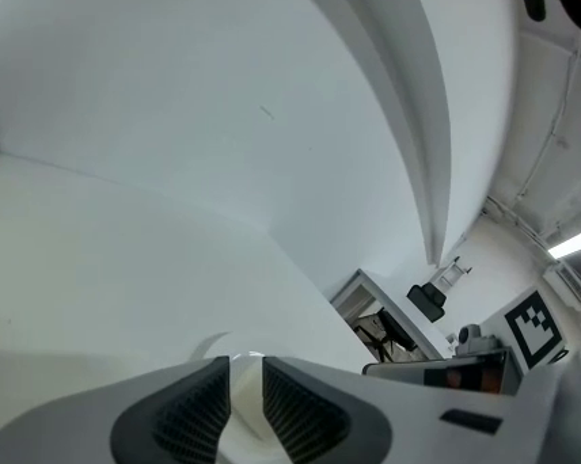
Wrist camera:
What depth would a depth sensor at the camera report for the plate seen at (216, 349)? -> I'd estimate 0.164 metres.
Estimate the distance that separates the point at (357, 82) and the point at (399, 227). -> They're about 1.098 metres apart.
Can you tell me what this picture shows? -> A gripper with dark ridged fingers is over a white surface with a round white object and a pale item between the fingers, while a room with a desk, a chair and a black and white marker is visible on the right.
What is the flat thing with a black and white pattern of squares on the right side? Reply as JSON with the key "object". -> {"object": "fiducial marker"}
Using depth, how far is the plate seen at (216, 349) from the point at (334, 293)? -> About 1.348 metres, straight-line.
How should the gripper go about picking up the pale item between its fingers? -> Close the fingers gently around it.
